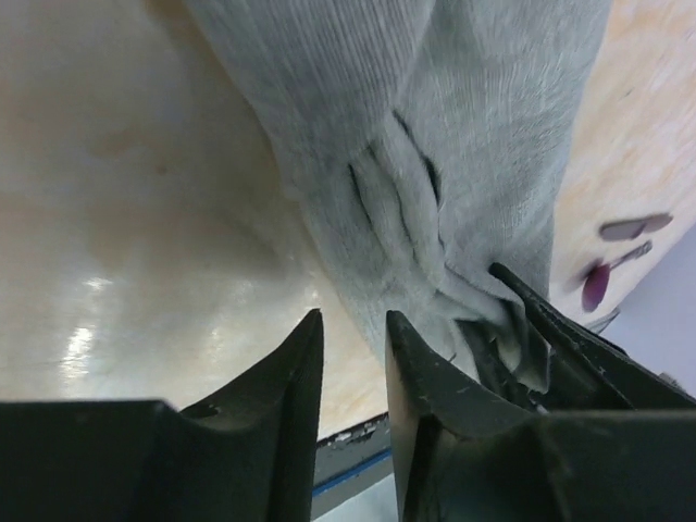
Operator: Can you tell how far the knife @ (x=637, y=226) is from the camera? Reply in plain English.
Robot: Looks like 40.7 centimeters.
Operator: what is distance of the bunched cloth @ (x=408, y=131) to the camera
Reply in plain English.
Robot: Its depth is about 12.4 centimeters.
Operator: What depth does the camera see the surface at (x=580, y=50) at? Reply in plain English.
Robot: Estimated at 13.6 centimeters.
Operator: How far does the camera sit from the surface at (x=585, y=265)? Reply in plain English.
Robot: It's roughly 39.9 centimeters from the lens.
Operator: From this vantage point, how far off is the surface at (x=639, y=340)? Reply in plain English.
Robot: I'd estimate 77.8 centimeters.
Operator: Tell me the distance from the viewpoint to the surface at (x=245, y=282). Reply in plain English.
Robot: Depth: 13.4 centimeters.
